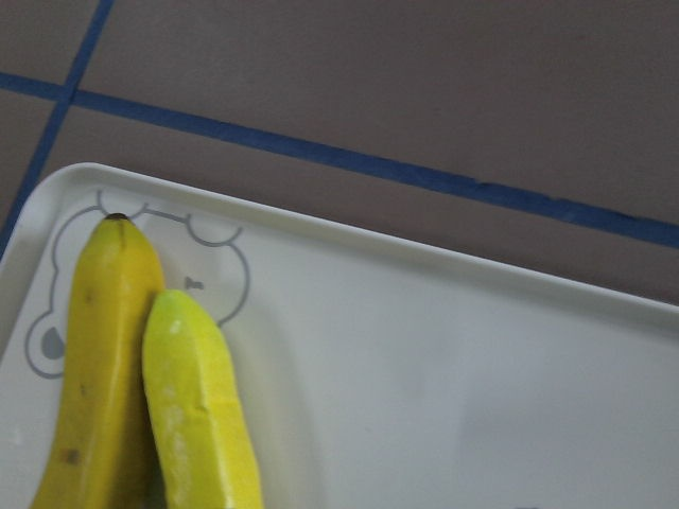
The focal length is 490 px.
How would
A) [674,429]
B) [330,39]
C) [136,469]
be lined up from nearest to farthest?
[674,429] < [136,469] < [330,39]

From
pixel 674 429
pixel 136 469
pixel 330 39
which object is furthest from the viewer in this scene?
pixel 330 39

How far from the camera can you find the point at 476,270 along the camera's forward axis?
0.216 metres

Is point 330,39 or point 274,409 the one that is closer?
point 274,409

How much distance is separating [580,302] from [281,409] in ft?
0.453

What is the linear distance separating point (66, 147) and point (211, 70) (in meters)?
0.093

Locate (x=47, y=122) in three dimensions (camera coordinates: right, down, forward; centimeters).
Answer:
(-16.7, -7.7, 28.0)

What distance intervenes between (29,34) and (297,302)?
23.8 centimetres

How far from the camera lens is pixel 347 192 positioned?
0.238 meters

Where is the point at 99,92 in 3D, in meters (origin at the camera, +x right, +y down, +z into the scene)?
(-0.135, -0.093, 0.277)

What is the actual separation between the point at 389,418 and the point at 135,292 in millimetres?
125

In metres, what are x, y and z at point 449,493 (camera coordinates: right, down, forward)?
(0.045, 0.098, 0.205)

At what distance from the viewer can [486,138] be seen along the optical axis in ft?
0.753

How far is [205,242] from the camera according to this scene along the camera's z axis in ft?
0.809

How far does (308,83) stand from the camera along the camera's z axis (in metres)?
0.253

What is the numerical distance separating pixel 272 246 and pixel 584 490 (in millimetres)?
168

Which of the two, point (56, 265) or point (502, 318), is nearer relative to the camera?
point (502, 318)

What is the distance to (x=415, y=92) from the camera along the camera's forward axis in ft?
0.789

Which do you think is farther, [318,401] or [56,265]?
[56,265]

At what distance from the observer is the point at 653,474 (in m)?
0.192

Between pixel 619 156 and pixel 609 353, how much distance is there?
0.086 meters

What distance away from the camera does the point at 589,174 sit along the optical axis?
218 mm

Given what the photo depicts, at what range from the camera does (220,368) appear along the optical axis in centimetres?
21.2
